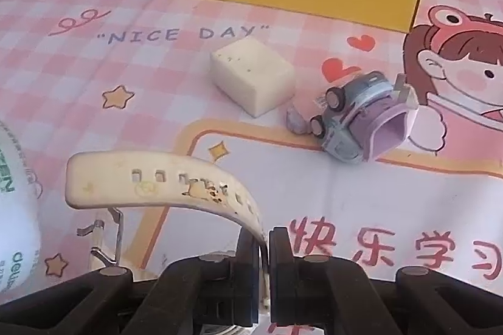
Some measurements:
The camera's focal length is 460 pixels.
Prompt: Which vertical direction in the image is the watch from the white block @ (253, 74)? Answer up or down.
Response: down

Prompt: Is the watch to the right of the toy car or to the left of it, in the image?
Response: left

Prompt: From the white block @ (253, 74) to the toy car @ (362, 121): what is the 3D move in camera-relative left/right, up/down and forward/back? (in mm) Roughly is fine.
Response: 64 mm to the right, 34 mm down and 55 mm back

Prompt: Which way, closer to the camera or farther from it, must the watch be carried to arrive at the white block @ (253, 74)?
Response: farther

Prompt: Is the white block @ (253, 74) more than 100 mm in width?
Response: no

